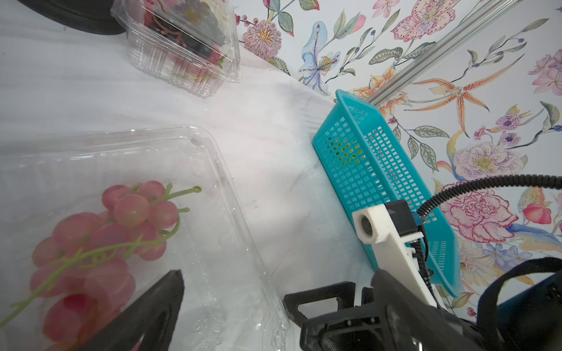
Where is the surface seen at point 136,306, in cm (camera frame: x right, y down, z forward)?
(-5.1, 4.6, 7.0)

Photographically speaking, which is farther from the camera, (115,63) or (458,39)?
(458,39)

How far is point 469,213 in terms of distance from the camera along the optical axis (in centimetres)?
52.3

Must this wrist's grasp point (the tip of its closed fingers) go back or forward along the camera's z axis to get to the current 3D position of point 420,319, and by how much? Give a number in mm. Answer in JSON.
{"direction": "back", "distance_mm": 30}

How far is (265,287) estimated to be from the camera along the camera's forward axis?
0.209 m

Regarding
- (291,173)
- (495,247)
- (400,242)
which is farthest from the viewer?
(495,247)

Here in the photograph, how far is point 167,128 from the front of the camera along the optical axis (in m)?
0.219

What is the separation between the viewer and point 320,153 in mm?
405

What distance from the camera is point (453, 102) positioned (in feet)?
1.858

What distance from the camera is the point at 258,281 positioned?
0.678ft

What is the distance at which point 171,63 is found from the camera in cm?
22.3

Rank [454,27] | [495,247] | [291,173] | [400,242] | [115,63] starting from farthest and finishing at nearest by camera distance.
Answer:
1. [454,27]
2. [495,247]
3. [291,173]
4. [115,63]
5. [400,242]

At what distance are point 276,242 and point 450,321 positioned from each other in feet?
0.540

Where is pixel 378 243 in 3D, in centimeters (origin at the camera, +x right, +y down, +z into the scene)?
(8.9, 6.1, 17.5)

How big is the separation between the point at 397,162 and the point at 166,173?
20.27 inches

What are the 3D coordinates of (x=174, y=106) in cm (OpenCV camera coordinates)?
(-12.7, -7.4, 23.9)

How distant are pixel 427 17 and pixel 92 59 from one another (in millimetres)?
694

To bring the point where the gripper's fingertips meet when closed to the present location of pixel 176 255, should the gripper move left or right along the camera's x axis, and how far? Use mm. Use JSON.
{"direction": "left", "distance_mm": 88}

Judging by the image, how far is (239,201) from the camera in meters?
0.237

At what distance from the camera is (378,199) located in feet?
1.058

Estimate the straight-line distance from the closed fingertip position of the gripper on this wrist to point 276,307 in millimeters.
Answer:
139

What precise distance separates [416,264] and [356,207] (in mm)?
204

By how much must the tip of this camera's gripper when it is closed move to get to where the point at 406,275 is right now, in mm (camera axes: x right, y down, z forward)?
(97, 24, 55)

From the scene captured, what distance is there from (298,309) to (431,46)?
0.758m

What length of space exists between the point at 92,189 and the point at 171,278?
12.2cm

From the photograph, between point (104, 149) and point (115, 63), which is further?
point (115, 63)

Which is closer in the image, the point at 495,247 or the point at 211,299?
the point at 211,299
